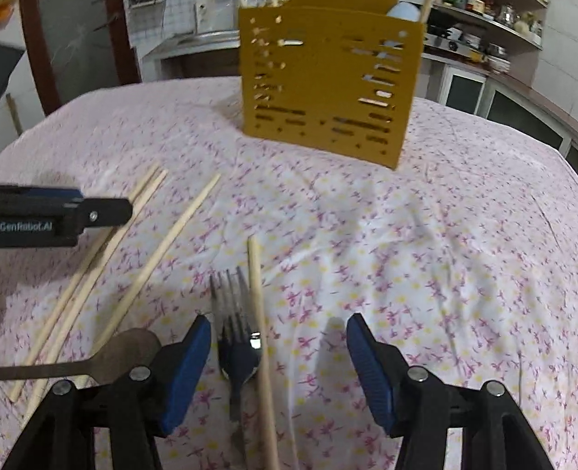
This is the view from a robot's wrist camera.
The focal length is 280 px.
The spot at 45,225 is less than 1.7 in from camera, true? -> No.
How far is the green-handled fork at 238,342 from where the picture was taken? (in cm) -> 12.0 cm.
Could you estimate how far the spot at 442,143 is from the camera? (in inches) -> 10.8 in.
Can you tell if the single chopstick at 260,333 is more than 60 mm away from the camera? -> Yes.
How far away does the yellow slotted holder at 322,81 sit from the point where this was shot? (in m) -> 0.203 m.
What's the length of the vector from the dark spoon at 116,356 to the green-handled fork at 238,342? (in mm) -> 61 mm.
